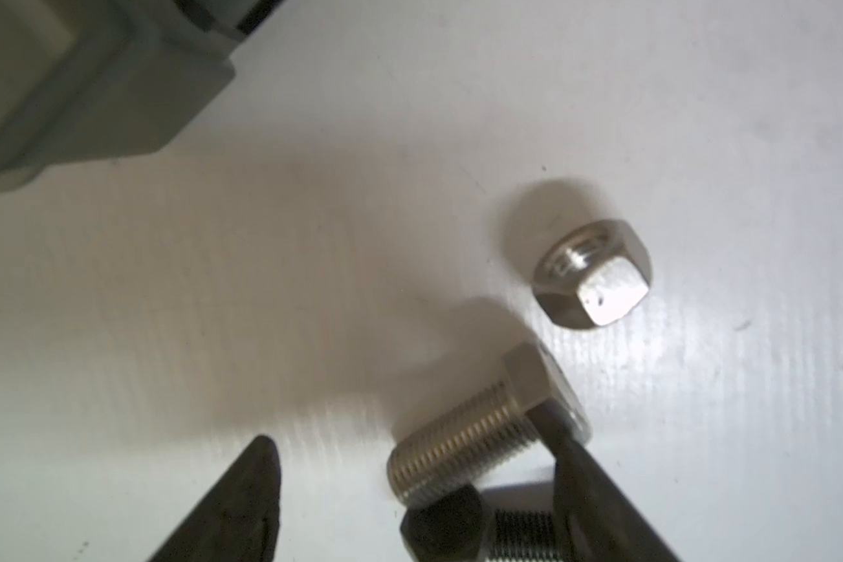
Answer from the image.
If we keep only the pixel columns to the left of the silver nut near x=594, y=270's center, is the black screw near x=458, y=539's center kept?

Yes.

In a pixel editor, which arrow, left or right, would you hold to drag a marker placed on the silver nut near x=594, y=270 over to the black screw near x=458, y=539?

Left.

